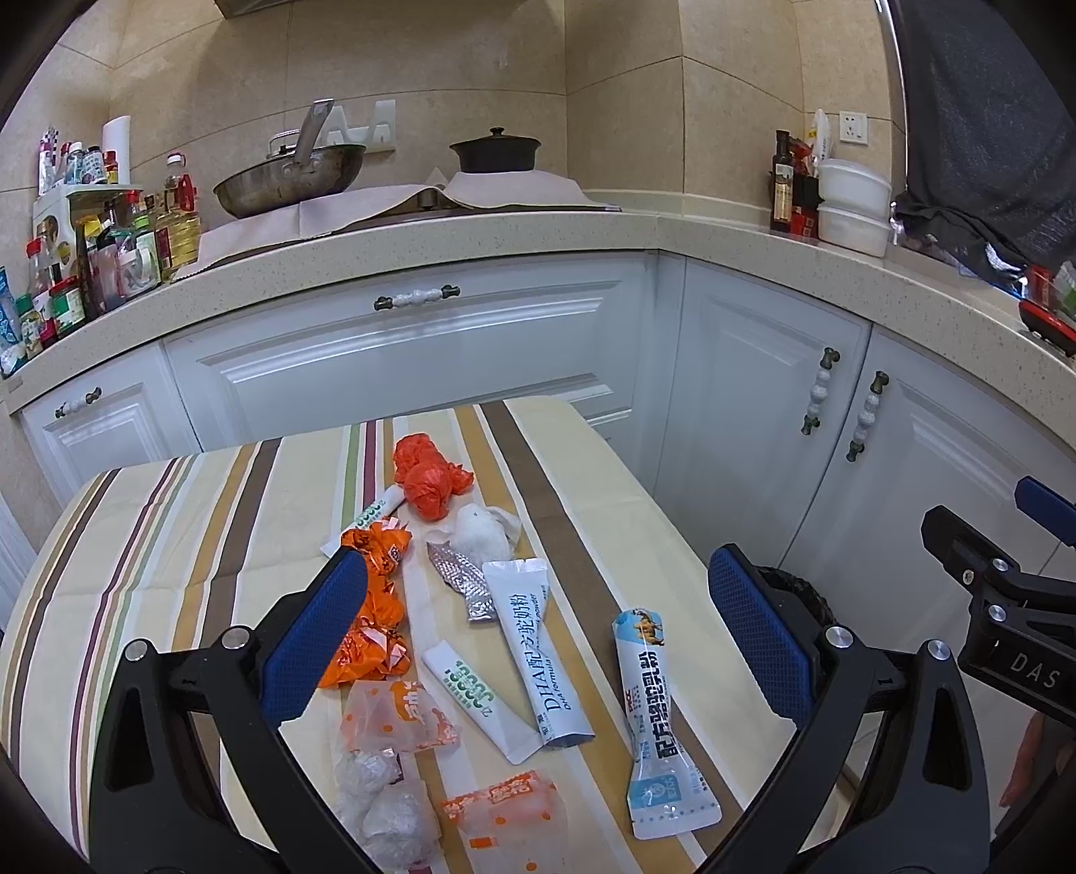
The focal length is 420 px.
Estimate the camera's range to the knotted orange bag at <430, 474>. 32 cm
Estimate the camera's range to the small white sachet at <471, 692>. 20 cm
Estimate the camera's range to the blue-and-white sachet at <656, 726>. 16 cm
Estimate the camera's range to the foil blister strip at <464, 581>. 26 cm
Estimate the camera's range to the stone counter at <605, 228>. 57 cm
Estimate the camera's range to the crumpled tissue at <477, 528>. 28 cm
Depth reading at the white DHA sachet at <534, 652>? 20 cm
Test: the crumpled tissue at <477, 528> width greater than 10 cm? Nope
